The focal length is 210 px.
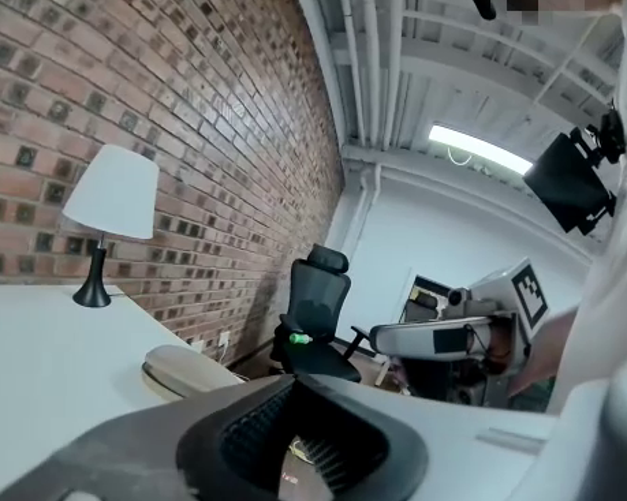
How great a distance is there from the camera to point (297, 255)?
206.7 cm

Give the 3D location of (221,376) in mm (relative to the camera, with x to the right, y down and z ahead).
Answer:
(-137, 192, 261)

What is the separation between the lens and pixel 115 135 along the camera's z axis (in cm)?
36.4

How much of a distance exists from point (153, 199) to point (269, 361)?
5.915 feet

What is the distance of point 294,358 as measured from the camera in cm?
110.2

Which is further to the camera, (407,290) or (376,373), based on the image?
(407,290)

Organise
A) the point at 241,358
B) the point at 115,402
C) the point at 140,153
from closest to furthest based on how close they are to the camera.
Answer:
the point at 115,402 < the point at 140,153 < the point at 241,358

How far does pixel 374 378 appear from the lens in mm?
2149

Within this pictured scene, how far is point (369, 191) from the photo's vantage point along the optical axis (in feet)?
9.640

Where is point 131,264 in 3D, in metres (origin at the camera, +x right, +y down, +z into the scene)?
(-0.575, 0.034, 0.510)

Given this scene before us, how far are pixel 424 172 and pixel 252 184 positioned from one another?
238.9 centimetres

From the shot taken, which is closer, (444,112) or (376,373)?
(444,112)

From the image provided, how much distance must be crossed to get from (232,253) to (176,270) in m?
0.362

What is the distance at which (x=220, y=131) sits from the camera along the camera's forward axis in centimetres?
71.9

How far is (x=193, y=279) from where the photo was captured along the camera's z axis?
31.68 inches

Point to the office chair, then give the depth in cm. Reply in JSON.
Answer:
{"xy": [316, 305], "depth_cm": 148.9}

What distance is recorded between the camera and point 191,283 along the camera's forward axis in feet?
2.629

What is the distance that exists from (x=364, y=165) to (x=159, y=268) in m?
2.760
